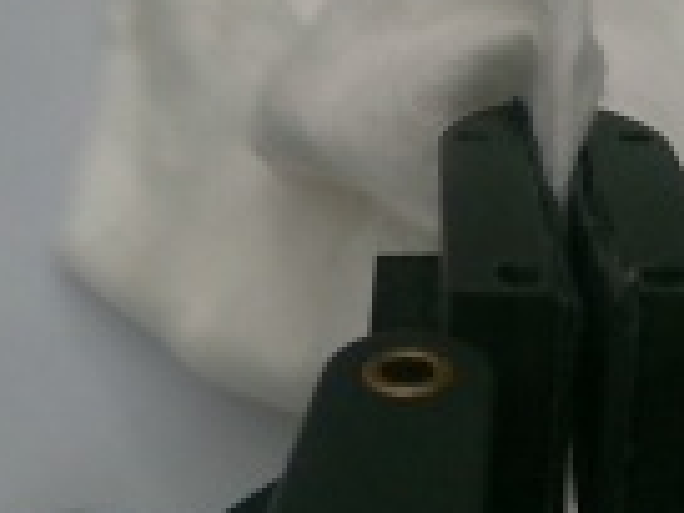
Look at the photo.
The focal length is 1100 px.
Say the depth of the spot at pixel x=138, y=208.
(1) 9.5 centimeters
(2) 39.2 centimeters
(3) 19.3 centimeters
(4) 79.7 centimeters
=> 3
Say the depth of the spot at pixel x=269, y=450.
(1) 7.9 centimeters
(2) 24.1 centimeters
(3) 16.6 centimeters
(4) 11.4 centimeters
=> 3
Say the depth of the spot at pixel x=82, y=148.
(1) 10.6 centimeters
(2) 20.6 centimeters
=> 2
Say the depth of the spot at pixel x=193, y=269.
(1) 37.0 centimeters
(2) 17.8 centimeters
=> 2
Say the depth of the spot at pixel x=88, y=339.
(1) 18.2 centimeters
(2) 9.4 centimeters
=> 1
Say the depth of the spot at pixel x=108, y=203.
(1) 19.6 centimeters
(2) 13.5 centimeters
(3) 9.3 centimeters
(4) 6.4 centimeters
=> 1
